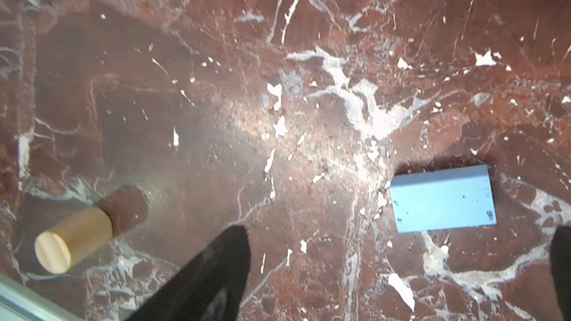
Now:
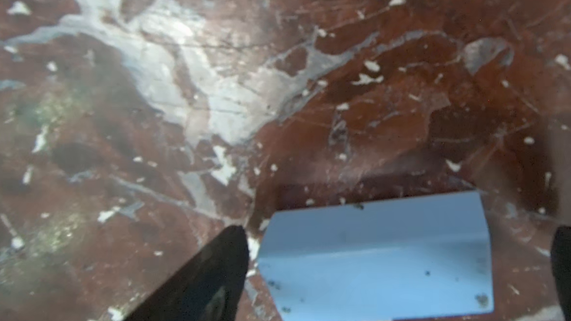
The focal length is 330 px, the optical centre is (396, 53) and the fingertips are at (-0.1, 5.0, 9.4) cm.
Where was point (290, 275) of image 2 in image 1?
[401, 196]
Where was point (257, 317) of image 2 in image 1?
[378, 247]
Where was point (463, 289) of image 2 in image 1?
[480, 207]
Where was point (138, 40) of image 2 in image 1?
[351, 95]
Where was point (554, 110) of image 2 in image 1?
[514, 123]
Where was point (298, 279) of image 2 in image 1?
[405, 200]
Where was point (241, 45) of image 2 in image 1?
[389, 96]
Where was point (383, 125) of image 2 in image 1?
[442, 131]
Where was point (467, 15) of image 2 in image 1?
[473, 83]
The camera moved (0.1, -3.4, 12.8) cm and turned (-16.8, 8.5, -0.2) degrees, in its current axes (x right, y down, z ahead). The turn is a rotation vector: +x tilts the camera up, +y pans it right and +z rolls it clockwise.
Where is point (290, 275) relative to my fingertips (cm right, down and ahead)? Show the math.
Same point in image 1: (401, 196)
Lens distortion: small
Corrected for the turn = (401, 196) rotated by (16.8, -8.5, 0.2) degrees = (353, 92)
Disparity in y = 92 - 275 = -183 px
Pixels from centre = 92 - 53 = 39 px
Depth = (focal length · move down - pixels from centre · move ahead) / disparity = (330 · (-3.4) - 39 · 12.8) / (-183) = (-1122 - 499.2) / (-183) = -1621.2 / (-183) = 8.9 cm
Right of the camera ≈ -2.8 cm
Down from the camera ≈ 5.6 cm
Offset = (right, down, depth) - fingertips = (-2.8, 5.6, 8.9) - (-0.1, 5.0, 9.4) = (-2.7, 0.6, -0.5) cm
Would closing now pinch that exact spot? maybe
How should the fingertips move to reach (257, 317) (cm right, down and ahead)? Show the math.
Same point in image 1: (378, 247)
Lens distortion: small
Corrected for the turn = (378, 247) rotated by (16.8, -8.5, 0.2) degrees = (332, 135)
Disparity in y = 135 - 317 = -182 px
Pixels from centre = 135 - 53 = 82 px
Depth = (focal length · move down - pixels from centre · move ahead) / disparity = (330 · (-3.4) - 82 · 12.8) / (-182) = (-1122 - 1049.6) / (-182) = -2171.6 / (-182) = 11.9 cm
Right of the camera ≈ -5.0 cm
Down from the camera ≈ 8.9 cm
Offset = (right, down, depth) - fingertips = (-5.0, 8.9, 11.9) - (-0.1, 5.0, 9.4) = (-4.9, 3.9, 2.5) cm
Would closing now pinch that exact spot? no
